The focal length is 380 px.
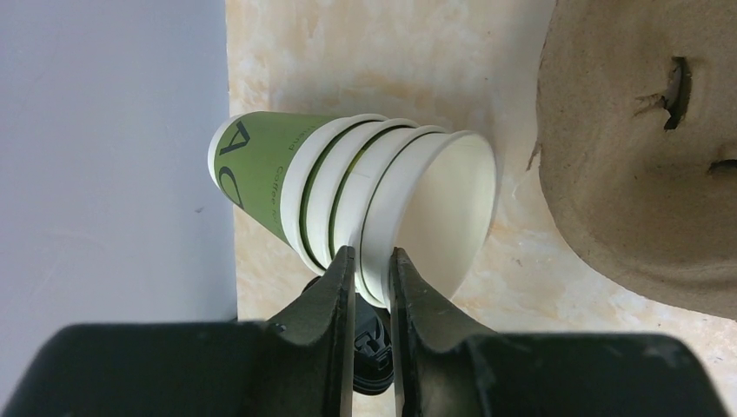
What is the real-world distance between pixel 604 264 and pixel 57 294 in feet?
1.328

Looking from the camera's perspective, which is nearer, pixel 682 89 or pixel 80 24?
pixel 682 89

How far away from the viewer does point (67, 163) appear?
0.282 metres

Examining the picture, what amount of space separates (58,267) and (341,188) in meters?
0.304

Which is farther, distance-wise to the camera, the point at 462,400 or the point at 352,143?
the point at 352,143

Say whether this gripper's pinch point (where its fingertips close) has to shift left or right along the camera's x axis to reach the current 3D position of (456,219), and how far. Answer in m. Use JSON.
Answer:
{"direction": "right", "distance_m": 0.044}

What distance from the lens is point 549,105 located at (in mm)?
101

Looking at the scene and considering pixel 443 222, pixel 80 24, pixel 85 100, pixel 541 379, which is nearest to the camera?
pixel 541 379

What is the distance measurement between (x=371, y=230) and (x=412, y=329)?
68 millimetres

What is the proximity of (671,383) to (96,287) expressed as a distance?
42.9 cm

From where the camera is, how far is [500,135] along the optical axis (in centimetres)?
19.0

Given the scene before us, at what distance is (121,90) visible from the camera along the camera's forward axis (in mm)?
290

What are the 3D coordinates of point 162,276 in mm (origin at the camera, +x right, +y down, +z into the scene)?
(-232, 74, 406)

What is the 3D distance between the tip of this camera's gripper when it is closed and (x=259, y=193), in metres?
0.070

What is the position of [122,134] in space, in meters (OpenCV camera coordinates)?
(-0.207, -0.061, 0.306)

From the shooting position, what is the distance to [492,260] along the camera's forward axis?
220mm

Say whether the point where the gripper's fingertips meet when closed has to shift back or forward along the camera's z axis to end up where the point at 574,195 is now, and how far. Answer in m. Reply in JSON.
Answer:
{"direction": "back", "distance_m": 0.042}

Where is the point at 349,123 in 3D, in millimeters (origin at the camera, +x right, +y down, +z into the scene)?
(-11, -39, 171)

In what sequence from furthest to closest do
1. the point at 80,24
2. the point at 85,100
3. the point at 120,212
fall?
the point at 120,212
the point at 85,100
the point at 80,24

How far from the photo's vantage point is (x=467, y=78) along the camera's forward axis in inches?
7.43

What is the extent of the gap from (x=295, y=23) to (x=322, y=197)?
0.143 meters

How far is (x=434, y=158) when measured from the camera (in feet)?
0.458

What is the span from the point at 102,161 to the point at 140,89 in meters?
0.066

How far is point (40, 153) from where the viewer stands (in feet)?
0.869

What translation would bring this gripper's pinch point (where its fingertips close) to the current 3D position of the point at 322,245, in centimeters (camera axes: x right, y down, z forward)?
(-2.1, -0.4, 0.6)

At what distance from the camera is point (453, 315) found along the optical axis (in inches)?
3.24

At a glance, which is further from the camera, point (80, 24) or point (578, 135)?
point (80, 24)
